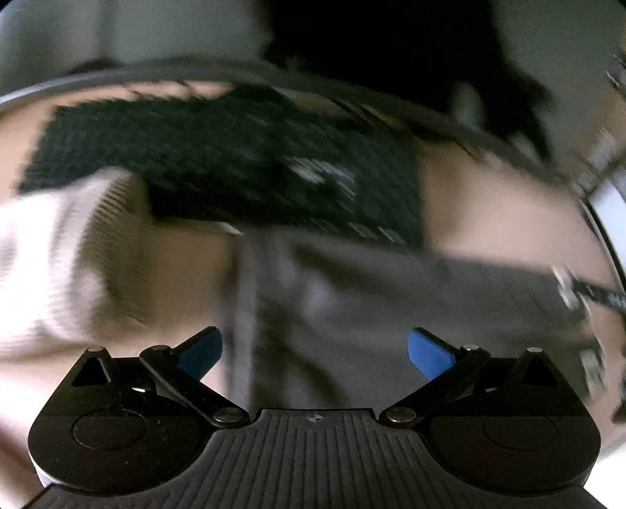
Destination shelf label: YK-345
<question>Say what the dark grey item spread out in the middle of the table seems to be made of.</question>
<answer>Fabric</answer>
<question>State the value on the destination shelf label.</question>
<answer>YK-345</answer>
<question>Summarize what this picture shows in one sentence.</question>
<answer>A gripper with two blue-tipped fingers is above a light tan table holding a black keyboard, a dark grey cloth item and a whitish knitted item.</answer>
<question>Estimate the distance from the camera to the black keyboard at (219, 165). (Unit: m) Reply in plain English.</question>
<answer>Looking through the camera, the black keyboard at (219, 165) is about 0.232 metres away.</answer>
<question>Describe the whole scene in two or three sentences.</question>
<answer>A slightly blurry, wide-angle view looks past a dark gripper with blue pads onto a light tan tabletop. A black keyboard lies near the far edge, with a dark grey piece of fabric spread out in front of it and a cream, ribbed fabric item to the left. Beyond the table edge there is a grey floor and a large dark shape, and some cluttered items sit along the right side.</answer>
